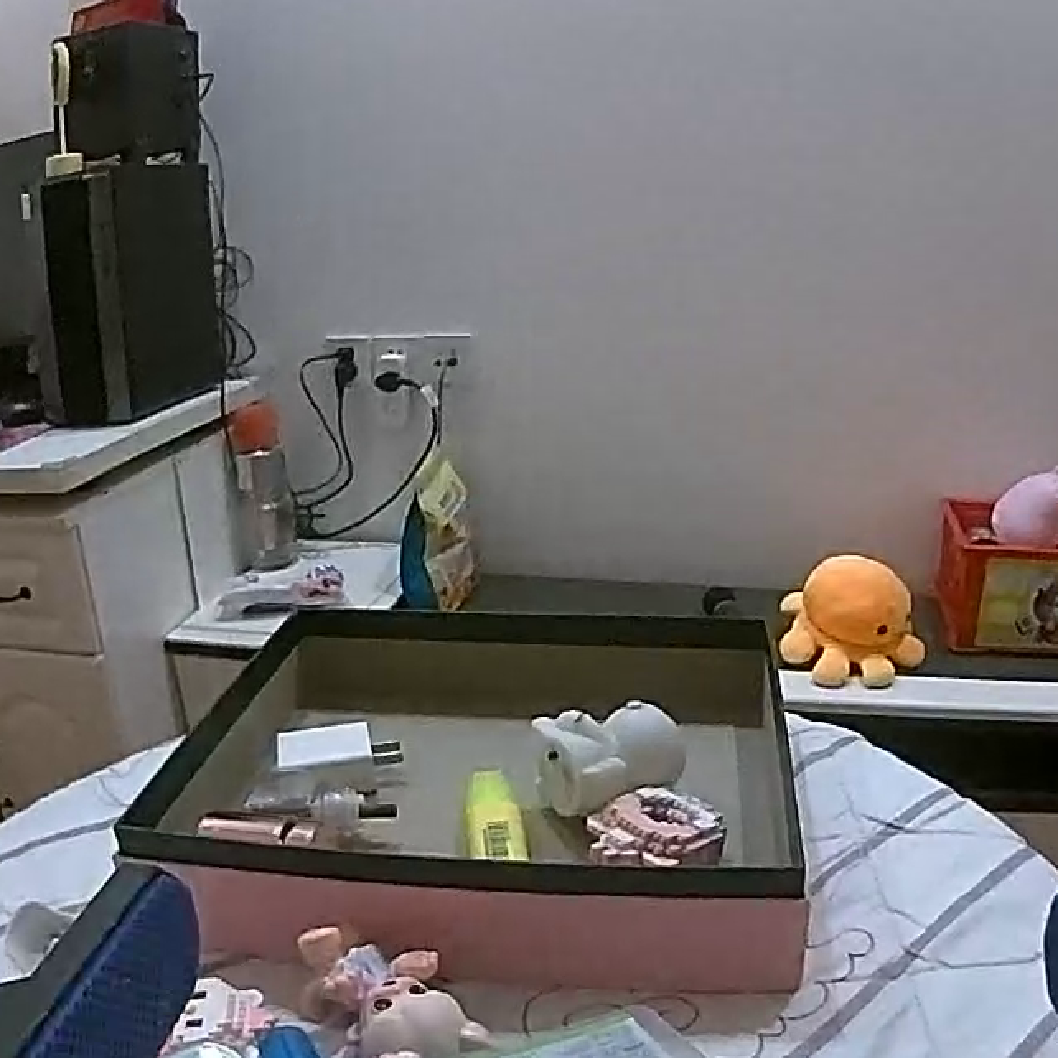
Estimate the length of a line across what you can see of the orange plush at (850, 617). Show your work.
True span ~ 17.0 cm
Opposite edges: (850, 554), (850, 686)
Span in the image = 686 - 554 = 132 px
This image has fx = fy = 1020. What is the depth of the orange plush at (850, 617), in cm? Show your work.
Distance from the camera = focal length * true span / span in the image = 1020 * 17.0 / 132 = 131.4 cm
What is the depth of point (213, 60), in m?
1.412
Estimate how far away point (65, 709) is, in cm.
124.4
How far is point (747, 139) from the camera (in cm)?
135.6
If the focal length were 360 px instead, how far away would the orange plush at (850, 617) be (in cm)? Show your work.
Distance from the camera = focal length * true span / span in the image = 360 * 17.0 / 132 = 46.4 cm
